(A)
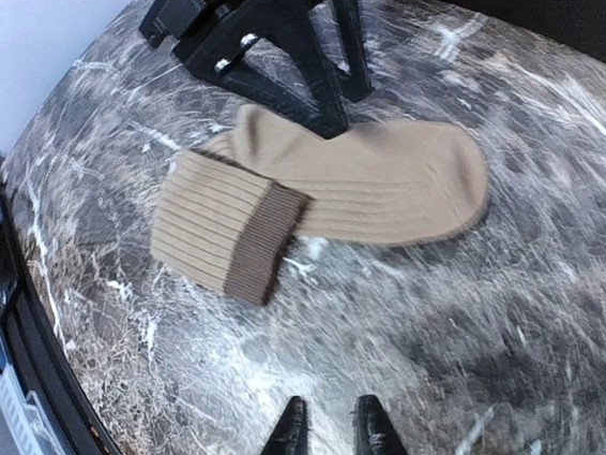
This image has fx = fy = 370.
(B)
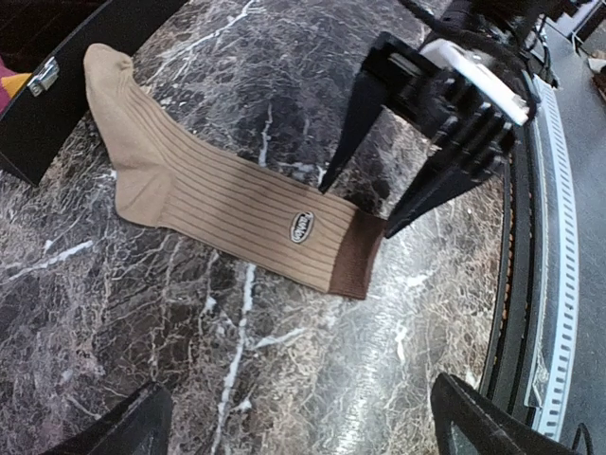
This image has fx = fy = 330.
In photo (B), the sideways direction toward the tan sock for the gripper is left.
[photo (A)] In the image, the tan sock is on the right.
